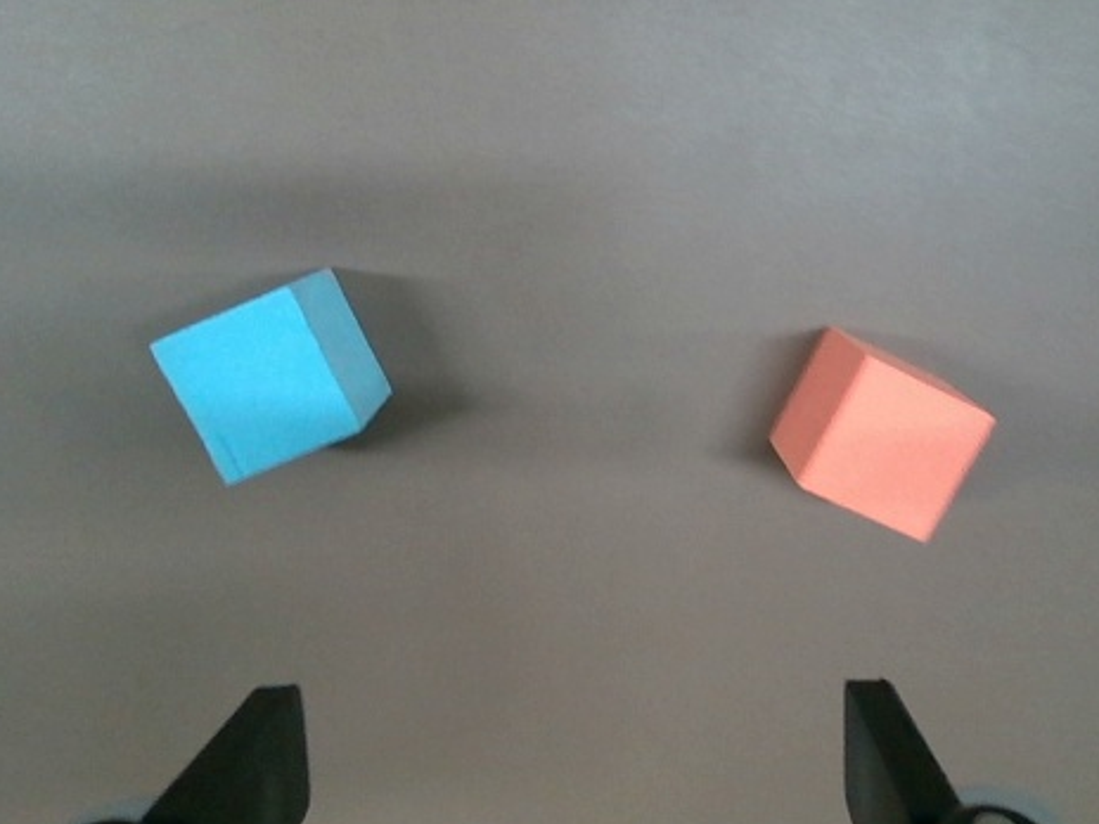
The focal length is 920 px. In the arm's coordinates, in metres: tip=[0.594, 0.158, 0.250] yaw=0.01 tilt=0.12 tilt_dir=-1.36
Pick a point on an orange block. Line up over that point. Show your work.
Orange block: at (877, 439)
Going straight down, the gripper lands at: (594, 366)
Gap right in the image ≈ 0.111 m
Gap up in the image ≈ -0.018 m
Image right, in the arm's axes = (cos(yaw), sin(yaw)) = (cos(0.01), sin(0.01)) = (1.000, 0.010)
Image up, in the arm's axes = (-sin(yaw), cos(yaw)) = (-0.010, 1.000)
Move = gap right · image right + gap up · image up = 0.111 · (1.000, 0.010) + (-0.018) · (-0.010, 1.000) = (0.111, -0.017) m
Target = tip + move = (0.594, 0.158) + (0.111, -0.017) = (0.705, 0.141) m
Distance to move = √(0.111² + (-0.017)²) = 0.112 m
Lined up already (within 0.02 m)? 0.112 ≥ 0.02, so no
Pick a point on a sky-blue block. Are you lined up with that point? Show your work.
Sky-blue block: at (278, 380)
Going straight down, the gripper lands at: (594, 366)
Gap right in the image ≈ -0.116 m
Gap up in the image ≈ 0.013 m
Image right, in the arm's axes = (cos(yaw), sin(yaw)) = (cos(0.01), sin(0.01)) = (1.000, 0.010)
Image up, in the arm's axes = (-sin(yaw), cos(yaw)) = (-0.010, 1.000)
Move = gap right · image right + gap up · image up = -0.116 · (1.000, 0.010) + 0.013 · (-0.010, 1.000) = (-0.116, 0.012) m
Target = tip + move = (0.594, 0.158) + (-0.116, 0.012) = (0.478, 0.170) m
Distance to move = √((-0.116)² + 0.012²) = 0.117 m
Lined up (within 0.02 m)? 0.117 ≥ 0.02, so no
